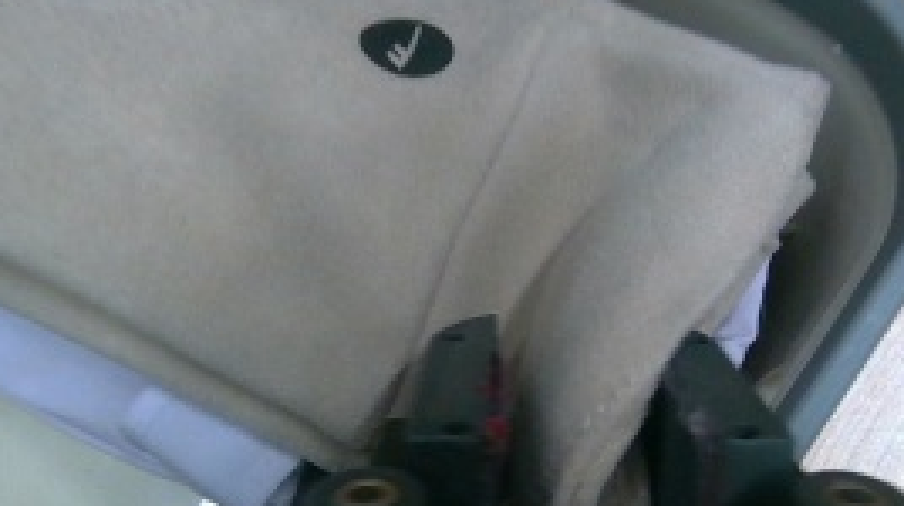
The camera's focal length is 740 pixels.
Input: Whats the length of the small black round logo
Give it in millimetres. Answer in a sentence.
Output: End to end, the small black round logo spans about 15mm.
